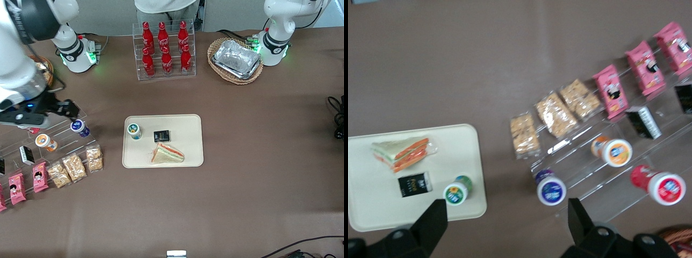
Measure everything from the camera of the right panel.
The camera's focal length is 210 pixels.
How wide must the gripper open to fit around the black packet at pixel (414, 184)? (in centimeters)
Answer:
5.2
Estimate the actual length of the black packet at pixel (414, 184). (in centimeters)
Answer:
7.4
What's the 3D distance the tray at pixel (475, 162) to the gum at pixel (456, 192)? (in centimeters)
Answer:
10.9
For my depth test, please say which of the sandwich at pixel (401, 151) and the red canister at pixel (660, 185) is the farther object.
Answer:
sandwich
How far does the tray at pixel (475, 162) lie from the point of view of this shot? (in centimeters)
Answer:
57.5
